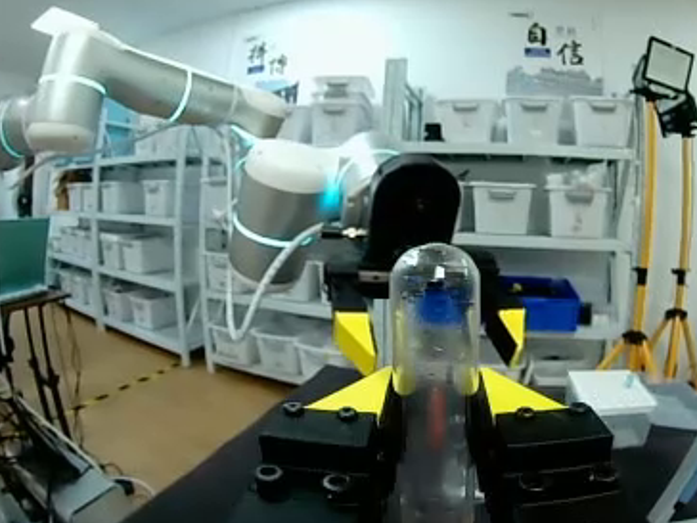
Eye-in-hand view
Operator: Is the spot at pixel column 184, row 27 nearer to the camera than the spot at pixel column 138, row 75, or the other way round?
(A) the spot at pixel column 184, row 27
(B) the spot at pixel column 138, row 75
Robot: (B) the spot at pixel column 138, row 75
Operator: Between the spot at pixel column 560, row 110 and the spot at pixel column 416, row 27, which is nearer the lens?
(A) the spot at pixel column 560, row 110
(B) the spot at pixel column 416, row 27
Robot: (A) the spot at pixel column 560, row 110
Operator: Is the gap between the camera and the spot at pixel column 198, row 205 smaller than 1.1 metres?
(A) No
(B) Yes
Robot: (A) No
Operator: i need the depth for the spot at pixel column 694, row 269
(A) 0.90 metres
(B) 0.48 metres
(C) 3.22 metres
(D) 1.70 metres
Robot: (D) 1.70 metres
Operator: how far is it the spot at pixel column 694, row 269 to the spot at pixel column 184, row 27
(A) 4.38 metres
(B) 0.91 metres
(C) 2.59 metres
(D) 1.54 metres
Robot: (A) 4.38 metres
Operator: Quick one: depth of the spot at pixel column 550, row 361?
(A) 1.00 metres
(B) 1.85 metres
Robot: (B) 1.85 metres
